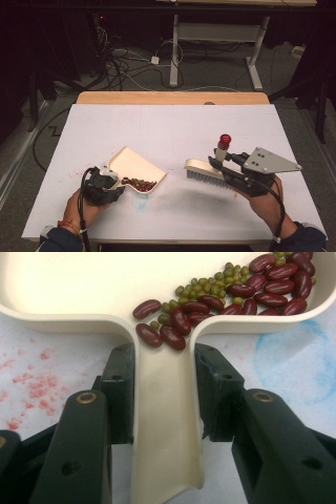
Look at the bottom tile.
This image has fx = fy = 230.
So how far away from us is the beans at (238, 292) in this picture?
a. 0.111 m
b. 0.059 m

a. 0.111 m

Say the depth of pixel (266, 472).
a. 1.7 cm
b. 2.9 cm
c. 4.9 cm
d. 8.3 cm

c. 4.9 cm

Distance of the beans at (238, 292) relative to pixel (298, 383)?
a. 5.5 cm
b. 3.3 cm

a. 5.5 cm

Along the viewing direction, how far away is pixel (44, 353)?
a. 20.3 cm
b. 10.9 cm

b. 10.9 cm

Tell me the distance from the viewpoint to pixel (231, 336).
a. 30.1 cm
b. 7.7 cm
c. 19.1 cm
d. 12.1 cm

d. 12.1 cm

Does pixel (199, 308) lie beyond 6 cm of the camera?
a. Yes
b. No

a. Yes

